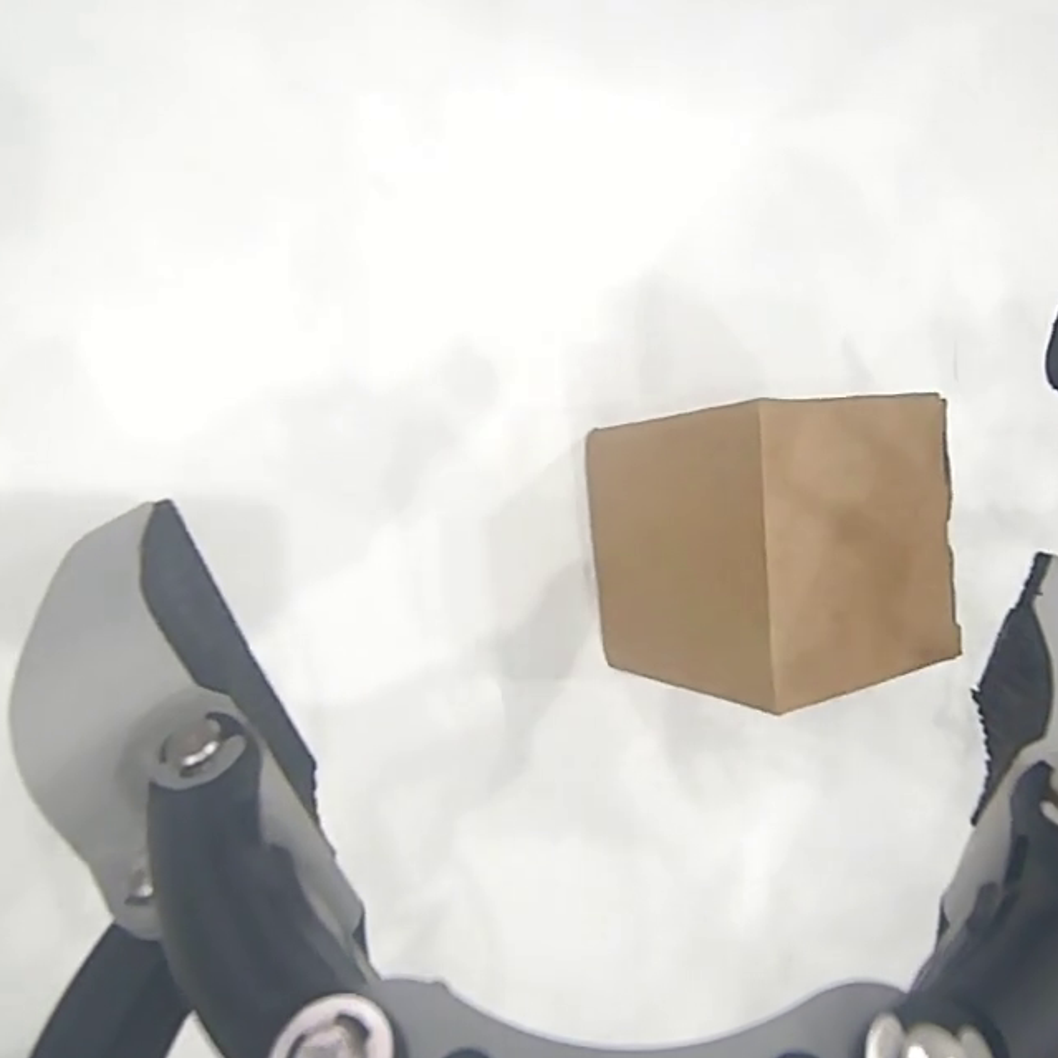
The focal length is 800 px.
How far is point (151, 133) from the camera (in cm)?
18.7
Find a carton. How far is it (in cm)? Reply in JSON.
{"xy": [774, 555], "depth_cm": 20.0}
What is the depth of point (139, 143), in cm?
18.6
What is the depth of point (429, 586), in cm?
22.9
